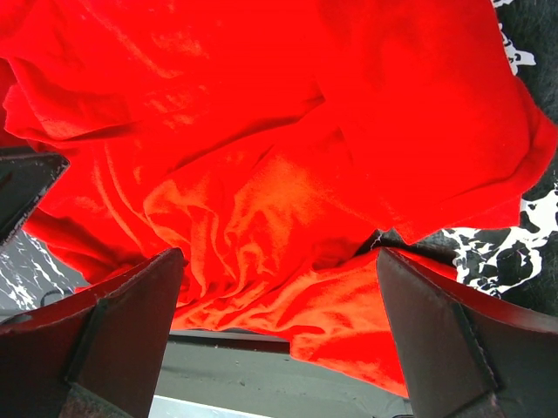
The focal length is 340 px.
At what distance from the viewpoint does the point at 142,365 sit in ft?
0.352

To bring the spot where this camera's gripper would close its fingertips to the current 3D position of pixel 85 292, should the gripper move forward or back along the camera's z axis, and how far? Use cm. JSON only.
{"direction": "back", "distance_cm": 5.3}

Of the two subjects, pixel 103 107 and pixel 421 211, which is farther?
pixel 103 107

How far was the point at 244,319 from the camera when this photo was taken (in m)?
0.317

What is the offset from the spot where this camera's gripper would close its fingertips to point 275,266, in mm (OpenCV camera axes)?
(-3, 22, 115)

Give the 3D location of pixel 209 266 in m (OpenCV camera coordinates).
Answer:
(-0.060, 0.044, 0.279)

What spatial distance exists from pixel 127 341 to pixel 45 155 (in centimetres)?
19.5

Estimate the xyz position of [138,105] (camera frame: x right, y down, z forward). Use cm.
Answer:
(-9.6, -7.1, 22.5)

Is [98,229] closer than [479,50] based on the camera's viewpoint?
No

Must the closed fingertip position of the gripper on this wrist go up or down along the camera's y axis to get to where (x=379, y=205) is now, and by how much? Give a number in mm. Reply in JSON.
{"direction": "up", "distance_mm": 24}

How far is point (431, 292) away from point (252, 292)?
0.672 feet

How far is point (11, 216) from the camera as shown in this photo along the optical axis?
0.220 m

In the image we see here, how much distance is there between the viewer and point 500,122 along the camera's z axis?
0.145 m

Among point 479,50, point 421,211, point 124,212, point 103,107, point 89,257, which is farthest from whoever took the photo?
point 89,257

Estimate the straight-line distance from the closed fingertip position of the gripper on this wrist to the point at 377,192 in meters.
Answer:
0.075

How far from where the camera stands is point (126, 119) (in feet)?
0.742

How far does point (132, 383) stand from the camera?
0.330 feet

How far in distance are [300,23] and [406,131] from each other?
78 millimetres

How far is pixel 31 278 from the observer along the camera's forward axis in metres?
0.451

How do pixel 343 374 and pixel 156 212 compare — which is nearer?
pixel 156 212

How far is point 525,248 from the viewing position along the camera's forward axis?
0.653 ft

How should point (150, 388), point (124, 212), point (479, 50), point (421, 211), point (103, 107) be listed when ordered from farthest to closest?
1. point (124, 212)
2. point (103, 107)
3. point (421, 211)
4. point (479, 50)
5. point (150, 388)

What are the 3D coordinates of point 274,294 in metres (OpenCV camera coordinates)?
(-0.007, 0.065, 0.271)

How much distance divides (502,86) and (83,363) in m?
0.173

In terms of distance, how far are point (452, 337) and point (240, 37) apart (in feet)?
0.587

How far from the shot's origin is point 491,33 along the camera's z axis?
0.136 meters
